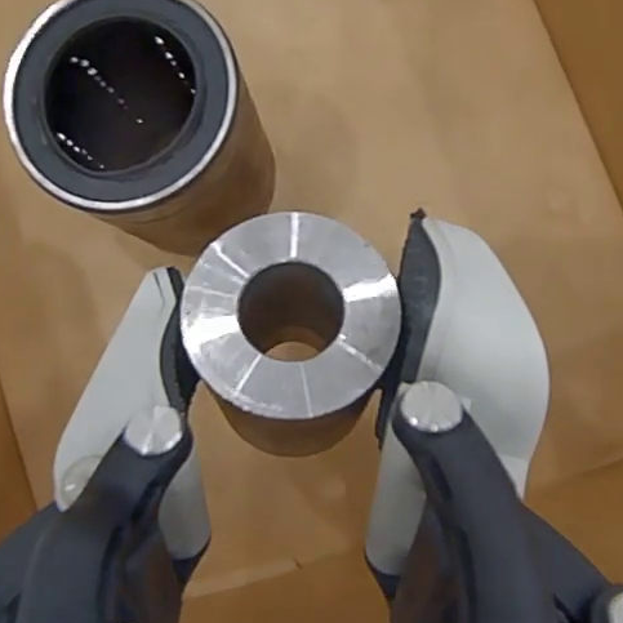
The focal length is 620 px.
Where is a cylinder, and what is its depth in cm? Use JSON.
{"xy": [132, 119], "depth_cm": 15.2}
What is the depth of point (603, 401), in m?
0.180
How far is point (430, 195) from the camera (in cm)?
19.0
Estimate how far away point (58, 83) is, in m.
0.133
